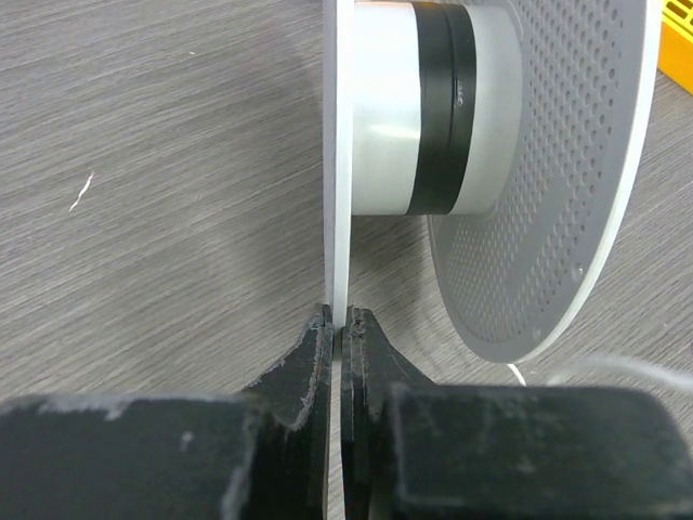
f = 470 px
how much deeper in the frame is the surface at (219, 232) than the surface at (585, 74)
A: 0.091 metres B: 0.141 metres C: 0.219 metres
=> B
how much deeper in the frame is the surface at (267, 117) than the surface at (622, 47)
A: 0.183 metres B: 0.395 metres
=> A
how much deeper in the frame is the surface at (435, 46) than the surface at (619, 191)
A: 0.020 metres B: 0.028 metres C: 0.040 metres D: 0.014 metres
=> C
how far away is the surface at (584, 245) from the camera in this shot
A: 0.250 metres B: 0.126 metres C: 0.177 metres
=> B
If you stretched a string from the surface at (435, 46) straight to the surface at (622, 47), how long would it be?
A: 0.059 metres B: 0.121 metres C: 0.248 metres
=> A
